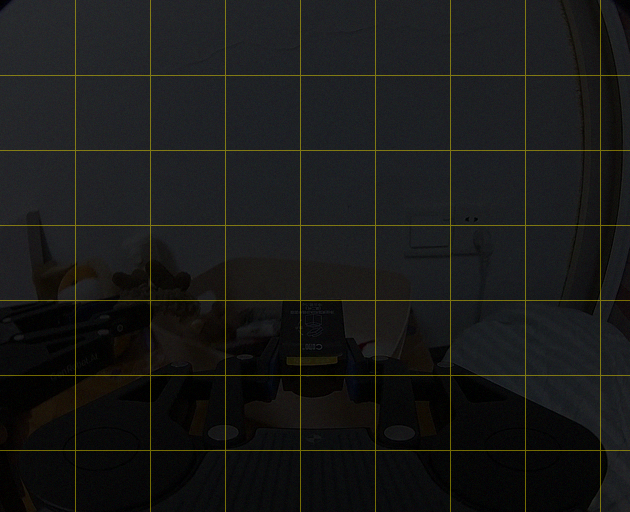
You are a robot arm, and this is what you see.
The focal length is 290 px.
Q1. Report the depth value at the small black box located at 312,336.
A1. Its depth is about 12.2 centimeters.

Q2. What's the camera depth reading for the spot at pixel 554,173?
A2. The depth is 40.7 centimeters.

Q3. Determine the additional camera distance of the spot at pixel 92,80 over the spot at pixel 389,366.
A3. Depth difference is 28.5 centimeters.

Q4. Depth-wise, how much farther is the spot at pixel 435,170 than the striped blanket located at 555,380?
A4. Roughly 18.2 centimeters.

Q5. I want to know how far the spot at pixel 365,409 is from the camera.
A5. Maybe 22.7 centimeters.

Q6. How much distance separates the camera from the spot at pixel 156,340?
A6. 46.8 centimeters, roughly.

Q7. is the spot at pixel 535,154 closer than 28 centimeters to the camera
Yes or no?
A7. No

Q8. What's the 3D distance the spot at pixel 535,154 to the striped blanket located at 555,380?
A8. The distance is about 37.5 centimeters.

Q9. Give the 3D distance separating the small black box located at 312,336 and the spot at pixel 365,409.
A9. Straight line: 14.9 centimeters.

